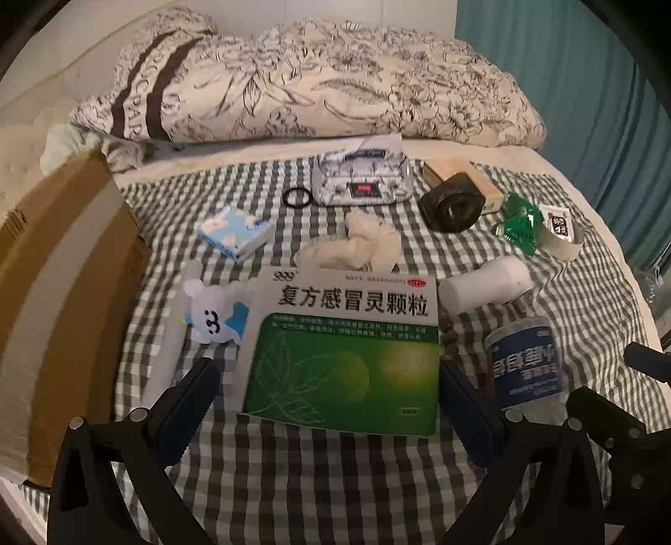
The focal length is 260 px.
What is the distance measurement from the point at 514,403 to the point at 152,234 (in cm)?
40.4

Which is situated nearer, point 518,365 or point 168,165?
point 518,365

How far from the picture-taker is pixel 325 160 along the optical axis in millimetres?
273

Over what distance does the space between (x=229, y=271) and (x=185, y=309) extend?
5.7cm

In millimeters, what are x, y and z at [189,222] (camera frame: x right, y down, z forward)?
(-168, -80, 282)

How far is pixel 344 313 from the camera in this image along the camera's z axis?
11.3 centimetres

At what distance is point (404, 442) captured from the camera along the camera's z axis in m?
0.148

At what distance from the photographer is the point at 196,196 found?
0.323 meters

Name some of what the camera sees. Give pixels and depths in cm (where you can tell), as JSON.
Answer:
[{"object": "medicine box", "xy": [344, 348], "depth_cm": 10.5}, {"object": "cardboard box", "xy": [63, 268]}]

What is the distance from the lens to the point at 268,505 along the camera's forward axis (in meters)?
0.120

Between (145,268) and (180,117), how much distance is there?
0.275m

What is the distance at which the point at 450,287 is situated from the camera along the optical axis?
196 mm

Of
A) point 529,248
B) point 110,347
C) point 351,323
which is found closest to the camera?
point 351,323

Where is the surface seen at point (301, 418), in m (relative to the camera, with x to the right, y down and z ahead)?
(-0.010, 0.052, 0.093)

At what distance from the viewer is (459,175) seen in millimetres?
245

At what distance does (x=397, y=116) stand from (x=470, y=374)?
412 mm

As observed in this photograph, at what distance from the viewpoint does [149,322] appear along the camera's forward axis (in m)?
0.200

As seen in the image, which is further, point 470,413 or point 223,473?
point 223,473
